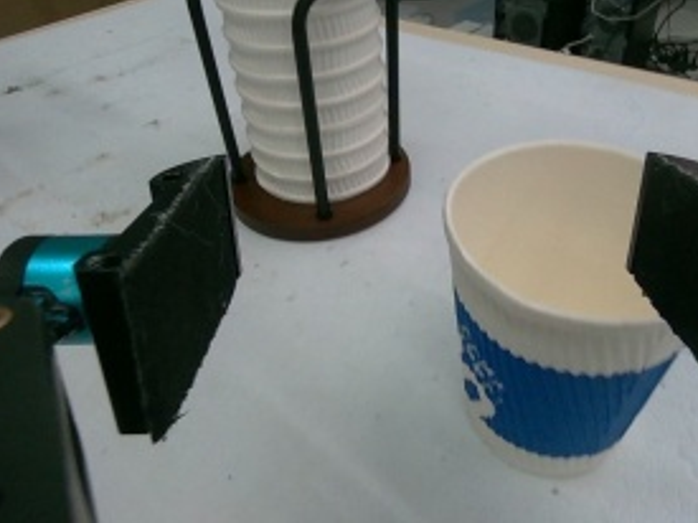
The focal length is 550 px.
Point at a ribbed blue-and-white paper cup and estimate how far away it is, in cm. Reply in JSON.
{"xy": [567, 338], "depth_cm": 13.2}
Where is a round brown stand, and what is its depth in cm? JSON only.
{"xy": [280, 219], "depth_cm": 28.9}
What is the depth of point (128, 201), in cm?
32.8
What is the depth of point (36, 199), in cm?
33.7
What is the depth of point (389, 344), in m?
0.235
